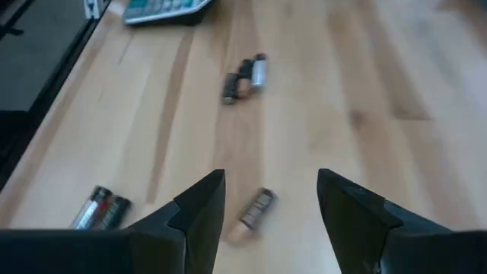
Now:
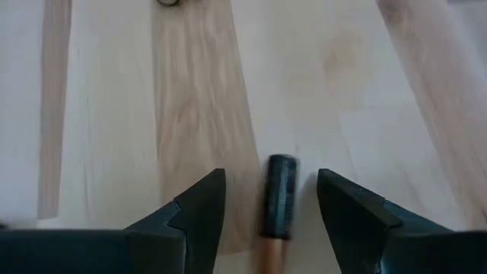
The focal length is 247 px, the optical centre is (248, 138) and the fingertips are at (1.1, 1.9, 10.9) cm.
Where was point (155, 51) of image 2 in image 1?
[217, 127]
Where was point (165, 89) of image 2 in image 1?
[219, 148]
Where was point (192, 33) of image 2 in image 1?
[239, 119]
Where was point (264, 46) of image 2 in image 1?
[277, 132]
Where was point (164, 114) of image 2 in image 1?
[216, 161]
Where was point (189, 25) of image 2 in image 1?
[237, 115]
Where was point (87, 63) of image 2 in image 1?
[181, 129]
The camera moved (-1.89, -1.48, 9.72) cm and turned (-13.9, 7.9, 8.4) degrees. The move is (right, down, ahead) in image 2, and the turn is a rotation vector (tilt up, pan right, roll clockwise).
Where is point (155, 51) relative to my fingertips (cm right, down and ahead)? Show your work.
In image 1: (217, 127)
Lens distortion: small
With the camera's turn undone = (217, 127) rotated by (13.9, -7.9, -8.4) degrees = (174, 72)
Parallax in y = 72 - 51 = 21 px
Pixels from centre = 72 - 138 = -66 px
Depth = (focal length * move down - pixels from centre * move ahead) / parallax = (247 * (-1.48) - (-66) * 9.72) / 21 = (-365.56 - (-641.52)) / 21 = 275.96 / 21 = 13.1 cm
Right of the camera = (x - centre x) * depth / focal length = (155 - 248) * 13.1 / 247 = -4.9 cm
Down from the camera = (y - centre y) * depth / focal length = (51 - 138) * 13.1 / 247 = -4.6 cm
Offset = (right, down, depth) - fingertips = (-4.9, -4.6, 13.1) - (1.1, 1.9, 10.9) = (-6.0, -6.5, 2.2) cm
If I closed now, would that point be between the fingertips? no
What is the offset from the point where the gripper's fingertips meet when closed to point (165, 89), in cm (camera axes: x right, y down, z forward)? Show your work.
In image 1: (219, 148)
Lens distortion: small
With the camera's turn undone = (219, 148) rotated by (13.9, -7.9, -8.4) degrees = (180, 94)
Parallax in x = 180 - 165 = 15 px
Pixels from centre = 180 - 248 = -68 px
Depth = (focal length * move right - pixels from centre * move ahead) / parallax = (247 * (-1.89) - (-68) * 9.72) / 15 = (-466.83 - (-660.96)) / 15 = 194.13 / 15 = 12.9 cm
Right of the camera = (x - centre x) * depth / focal length = (165 - 248) * 12.9 / 247 = -4.3 cm
Down from the camera = (y - centre y) * depth / focal length = (89 - 138) * 12.9 / 247 = -2.6 cm
Offset = (right, down, depth) - fingertips = (-4.3, -2.6, 12.9) - (1.1, 1.9, 10.9) = (-5.4, -4.5, 2.0) cm
If I closed now, would that point be between the fingertips? no
